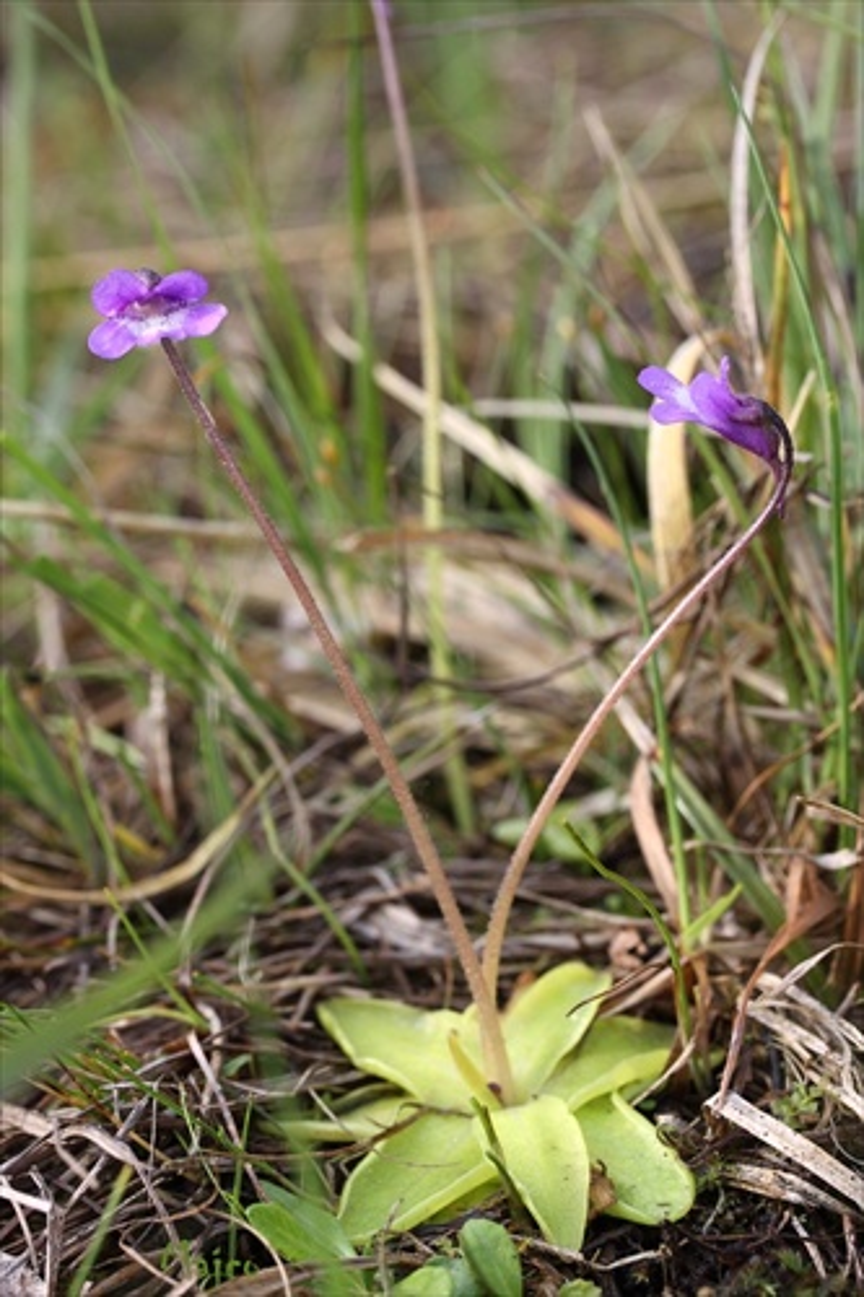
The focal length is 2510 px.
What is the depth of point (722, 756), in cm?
38.4
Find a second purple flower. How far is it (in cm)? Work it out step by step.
Pixel: (717, 411)
Edges: (639, 374), (782, 442)
Apparent span = √((782 - 639)² + (442 - 374)²) = 158 px
Actual span ≈ 1.9 cm
Distance = focal length × actual span / apparent span = 2510 × 1.9 / 158 = 30.2 cm
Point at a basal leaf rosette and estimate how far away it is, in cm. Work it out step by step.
Pixel: (499, 1140)
Edges: (291, 1124), (655, 1129)
Apparent span = √((655 - 291)² + (1129 - 1124)²) = 364 px
Actual span ≈ 4.9 cm
Distance = focal length × actual span / apparent span = 2510 × 4.9 / 364 = 33.8 cm
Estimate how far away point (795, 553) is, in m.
0.38
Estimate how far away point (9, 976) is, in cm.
38.2
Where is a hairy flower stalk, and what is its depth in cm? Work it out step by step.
Pixel: (190, 317)
Edges: (136, 271), (509, 1095)
Apparent span = √((509 - 136)² + (1095 - 271)²) = 904 px
Actual span ≈ 11.1 cm
Distance = focal length × actual span / apparent span = 2510 × 11.1 / 904 = 30.8 cm
